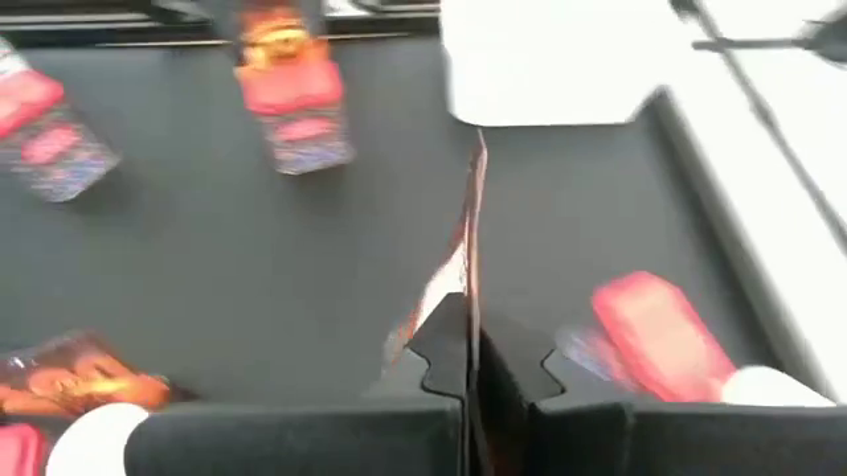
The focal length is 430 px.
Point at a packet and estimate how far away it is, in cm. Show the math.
Pixel: (289, 77)
Endpoints: (245, 99), (339, 76)
Apparent span = √((339 - 245)² + (99 - 76)²) = 97 px
Actual span ≈ 7.4 cm
Distance from the camera = focal length × actual span / apparent span = 430 × 7.4 / 97 = 32.8 cm
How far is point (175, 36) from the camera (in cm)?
47.4
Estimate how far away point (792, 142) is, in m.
1.591
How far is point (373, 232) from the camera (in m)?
0.362
